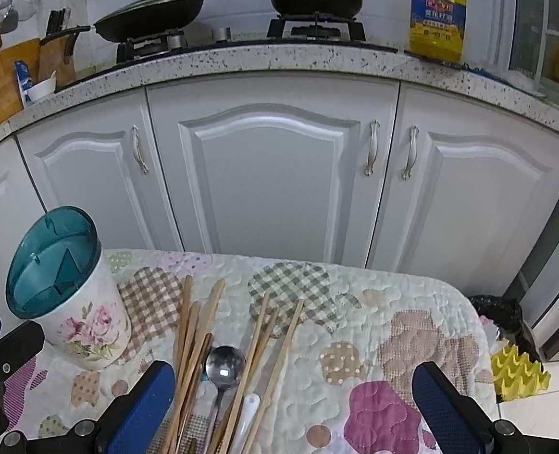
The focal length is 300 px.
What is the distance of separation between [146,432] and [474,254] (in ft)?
2.423

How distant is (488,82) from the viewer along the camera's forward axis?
0.356 metres

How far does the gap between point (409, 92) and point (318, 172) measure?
8.85 inches

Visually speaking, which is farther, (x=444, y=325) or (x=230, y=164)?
(x=230, y=164)

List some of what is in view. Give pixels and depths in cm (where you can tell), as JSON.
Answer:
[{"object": "floral utensil holder", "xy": [87, 326], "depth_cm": 21.9}, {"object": "quilted patchwork cloth", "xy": [383, 326], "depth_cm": 29.2}, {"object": "yellow oil bottle", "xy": [438, 14]}, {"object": "yellow egg tray", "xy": [520, 372], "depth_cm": 39.6}, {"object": "metal spoon", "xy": [225, 367], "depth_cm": 24.4}]

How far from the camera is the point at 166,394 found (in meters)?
0.093

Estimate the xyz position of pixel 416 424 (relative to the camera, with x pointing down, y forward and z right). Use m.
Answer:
(0.172, 0.201, 0.124)

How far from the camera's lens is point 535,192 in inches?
18.39

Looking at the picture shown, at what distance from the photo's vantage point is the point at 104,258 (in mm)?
250

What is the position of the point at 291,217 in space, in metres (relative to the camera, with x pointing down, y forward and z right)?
(-0.020, 0.617, 0.025)

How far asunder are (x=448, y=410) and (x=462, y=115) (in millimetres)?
516

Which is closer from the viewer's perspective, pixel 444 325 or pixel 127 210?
pixel 444 325

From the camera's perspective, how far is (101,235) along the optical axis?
72.3cm

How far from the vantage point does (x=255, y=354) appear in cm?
27.1

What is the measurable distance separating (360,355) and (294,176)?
370 mm

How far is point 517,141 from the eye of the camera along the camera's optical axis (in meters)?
0.416

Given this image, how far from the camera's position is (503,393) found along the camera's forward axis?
1.218 feet

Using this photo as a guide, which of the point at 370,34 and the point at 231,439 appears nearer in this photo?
the point at 231,439
